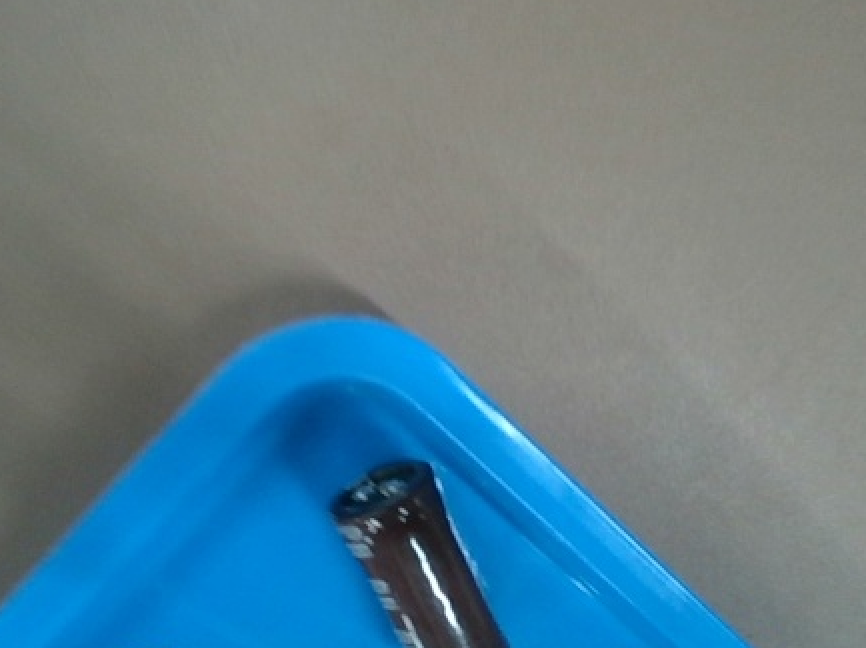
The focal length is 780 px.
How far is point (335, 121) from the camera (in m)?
0.196
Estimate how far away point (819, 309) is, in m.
0.223
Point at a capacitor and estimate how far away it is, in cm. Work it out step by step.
Pixel: (423, 581)
Opposite edges: (380, 601), (468, 563)
Apparent size = √((468 - 380)² + (601 - 563)²) = 96 px
Actual size ≈ 2.5 cm
Distance = focal length · actual size / apparent size = 780 · 2.5 / 96 = 20.3 cm
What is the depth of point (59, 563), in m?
0.184
